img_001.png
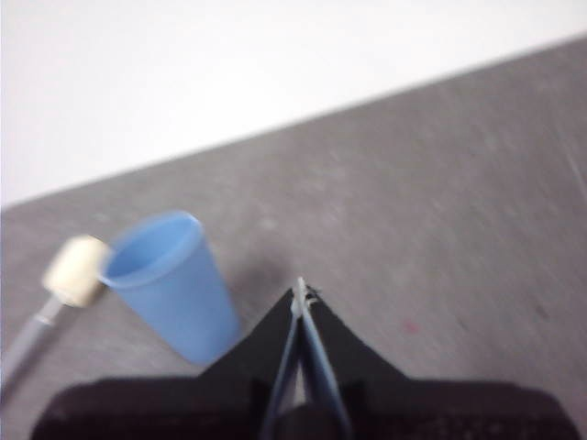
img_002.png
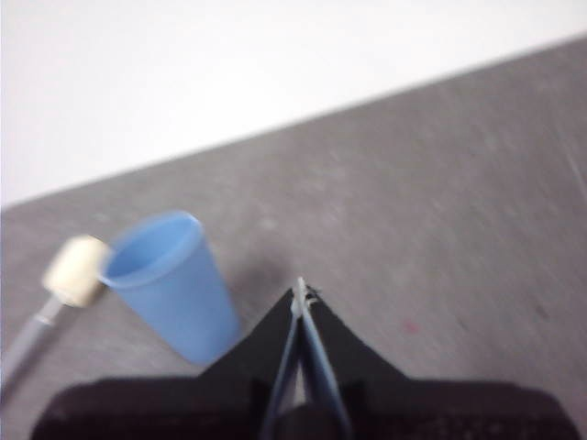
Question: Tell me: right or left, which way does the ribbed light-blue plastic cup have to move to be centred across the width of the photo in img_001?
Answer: right

